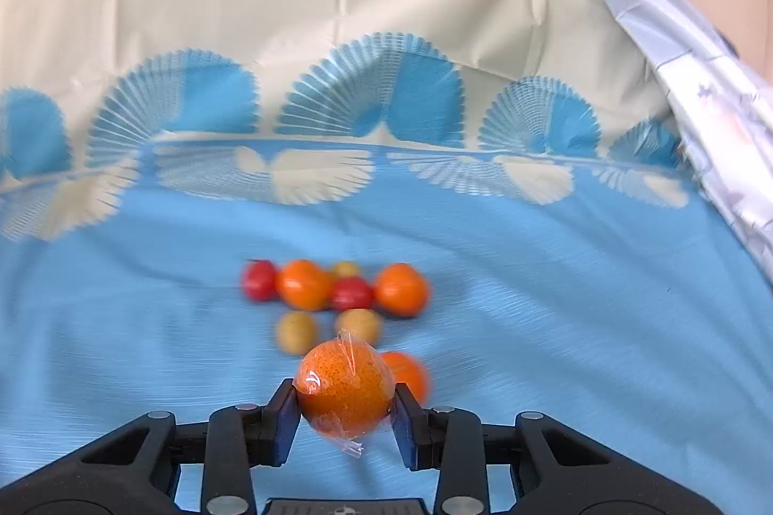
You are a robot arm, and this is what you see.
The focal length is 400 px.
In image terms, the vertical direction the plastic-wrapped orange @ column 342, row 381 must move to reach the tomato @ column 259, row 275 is up.
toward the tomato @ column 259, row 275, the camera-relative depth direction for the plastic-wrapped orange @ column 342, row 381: farther
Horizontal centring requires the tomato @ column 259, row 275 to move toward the right.
